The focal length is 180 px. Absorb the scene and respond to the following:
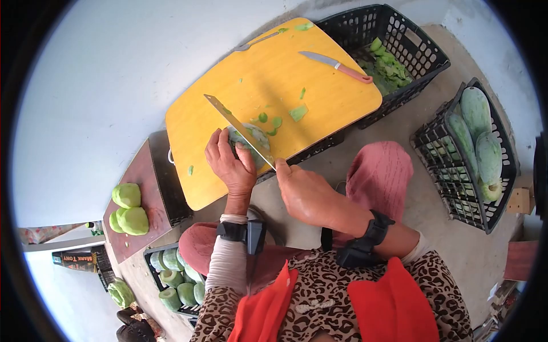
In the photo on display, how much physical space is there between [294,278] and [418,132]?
714mm

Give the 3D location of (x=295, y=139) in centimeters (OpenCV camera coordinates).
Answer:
(3.4, -8.3, 38.7)

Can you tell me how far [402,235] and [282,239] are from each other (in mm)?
544

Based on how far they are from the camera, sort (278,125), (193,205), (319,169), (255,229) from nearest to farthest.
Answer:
(255,229), (278,125), (193,205), (319,169)

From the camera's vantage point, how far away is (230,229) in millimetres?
314

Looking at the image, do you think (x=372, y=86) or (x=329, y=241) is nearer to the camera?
(x=372, y=86)

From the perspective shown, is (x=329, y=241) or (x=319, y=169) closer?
(x=329, y=241)

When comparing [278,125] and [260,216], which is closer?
[278,125]

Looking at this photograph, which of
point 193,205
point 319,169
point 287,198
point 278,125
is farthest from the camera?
point 319,169

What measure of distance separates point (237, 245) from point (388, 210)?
11.93 inches

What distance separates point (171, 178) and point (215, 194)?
0.580 metres

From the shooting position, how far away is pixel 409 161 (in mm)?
271

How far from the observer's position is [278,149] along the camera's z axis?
0.396 m

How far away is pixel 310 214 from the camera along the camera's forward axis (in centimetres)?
24.2

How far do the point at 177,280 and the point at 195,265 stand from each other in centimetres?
63.0

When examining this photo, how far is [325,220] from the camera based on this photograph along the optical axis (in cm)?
23.3

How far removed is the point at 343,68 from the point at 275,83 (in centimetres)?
17.6

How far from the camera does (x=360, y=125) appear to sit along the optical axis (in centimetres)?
61.5

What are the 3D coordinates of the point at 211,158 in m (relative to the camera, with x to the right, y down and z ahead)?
(-0.135, -0.035, 0.326)

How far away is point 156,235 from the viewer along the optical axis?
56.2 cm

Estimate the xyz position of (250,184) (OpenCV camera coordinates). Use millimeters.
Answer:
(-58, 16, 338)

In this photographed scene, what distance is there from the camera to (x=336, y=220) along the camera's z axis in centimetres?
22.9

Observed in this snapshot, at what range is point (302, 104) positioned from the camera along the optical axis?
1.248 ft
